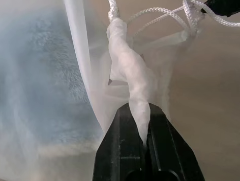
What's the range from the camera to the spot at (125, 121)? A rough figure will do. 0.07 m.
Q: distance between the spot at (223, 10) and the spot at (112, 20)? A rough figure will do. roughly 0.08 m
Which of the two, the spot at (145, 164) or the spot at (132, 59), is further from the camera? The more distant is the spot at (132, 59).
I'd like the distance from the camera to the spot at (112, 20). A rough figure will do. 0.11 m or so.
Estimate the distance between the camera and the spot at (175, 152). A rough figure will do. I'd estimate 0.06 m.
From the camera's point of view, is the spot at (223, 10) or the spot at (124, 49) farther away? My answer is the spot at (223, 10).
Compute the norm of the vector from the spot at (145, 164) to the spot at (132, 59). A rough figure will do. Just about 0.04 m.
